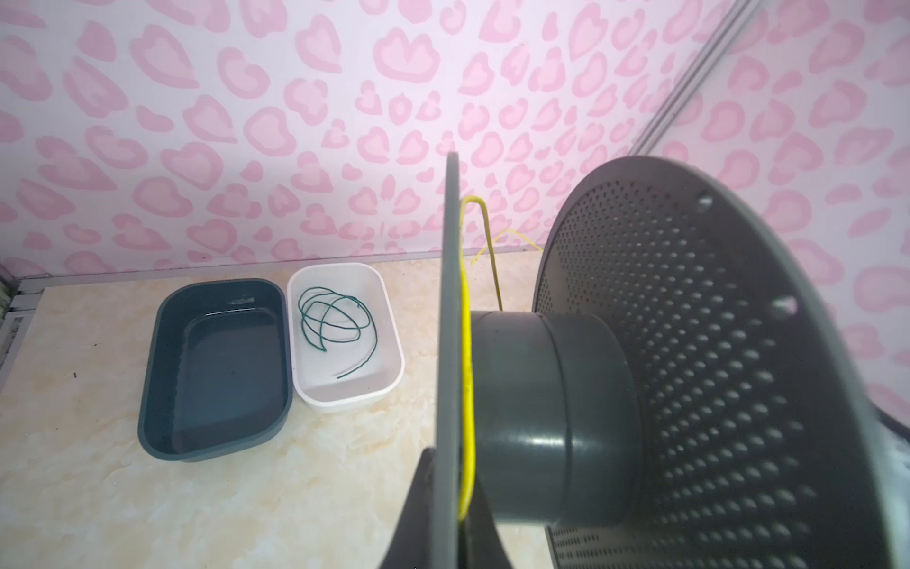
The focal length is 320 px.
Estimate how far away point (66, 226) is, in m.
0.476
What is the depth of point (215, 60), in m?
0.403
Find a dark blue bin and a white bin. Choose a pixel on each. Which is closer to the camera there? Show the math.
Dark blue bin: at (216, 396), depth ≈ 46.7 cm
White bin: at (308, 364), depth ≈ 52.8 cm
Comparison: 46.7 < 52.8
Closer to the camera: dark blue bin
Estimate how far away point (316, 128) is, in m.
0.503
